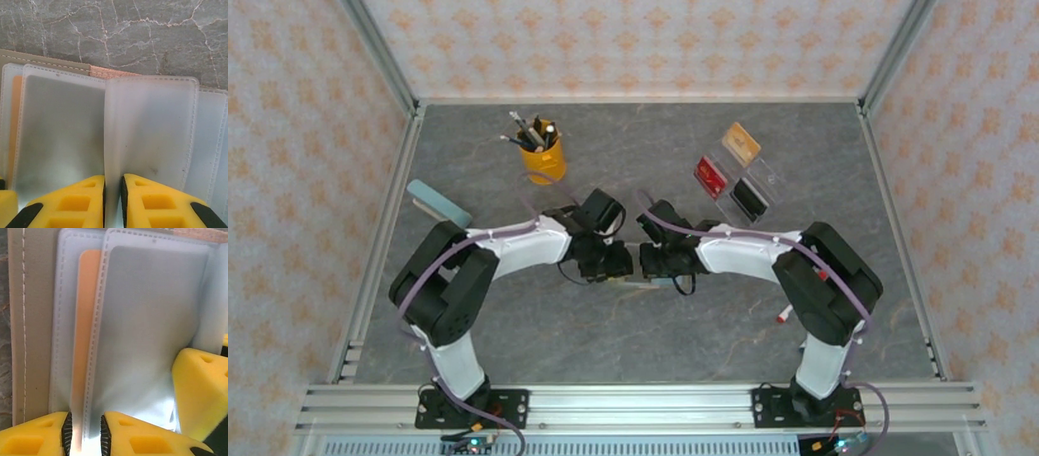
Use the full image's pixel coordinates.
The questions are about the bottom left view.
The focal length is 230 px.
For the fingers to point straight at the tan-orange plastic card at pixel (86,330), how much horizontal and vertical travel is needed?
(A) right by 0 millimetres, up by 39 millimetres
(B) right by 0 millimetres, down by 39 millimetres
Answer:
(A)
